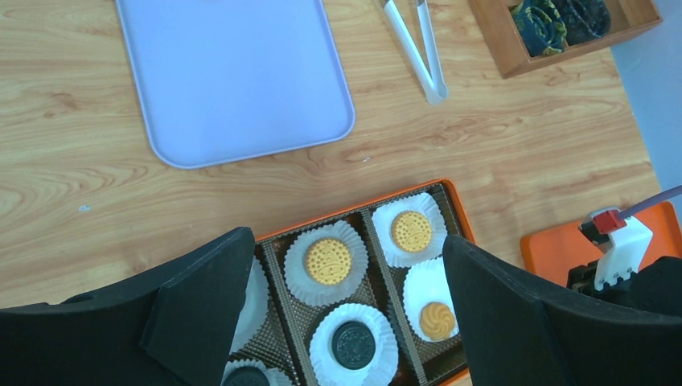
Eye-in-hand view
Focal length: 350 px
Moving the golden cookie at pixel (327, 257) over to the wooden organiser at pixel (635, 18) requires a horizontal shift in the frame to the right.
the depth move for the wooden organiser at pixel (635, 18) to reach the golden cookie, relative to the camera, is closer
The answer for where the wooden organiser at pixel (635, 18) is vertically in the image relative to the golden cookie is up.
